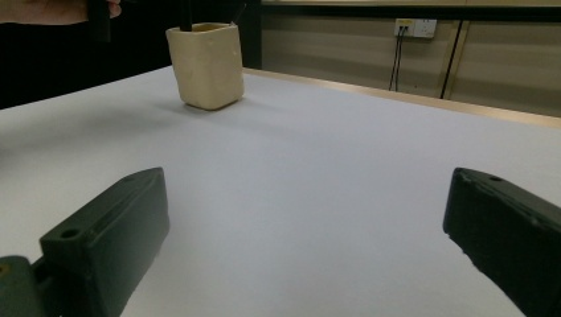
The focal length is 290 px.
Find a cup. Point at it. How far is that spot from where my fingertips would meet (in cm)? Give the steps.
Where the fingertips would meet: pixel (302, 174), depth: about 11.2 cm
Cup: pixel (207, 64), depth: about 38.1 cm
Forward = object depth - fingertip depth = 38.1 - 11.2 = 26.9 cm
Right of the fingertips: about -10.5 cm
Down from the fingertips: about -13.2 cm
Straight-line distance = sqrt(forward^2 + right^2 + down^2) = sqrt(26.9^2 + (-10.5)^2 + (-13.2)^2) = 31.8 cm
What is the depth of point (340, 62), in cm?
154.5
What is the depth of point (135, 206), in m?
0.07
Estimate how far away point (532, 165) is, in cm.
27.0
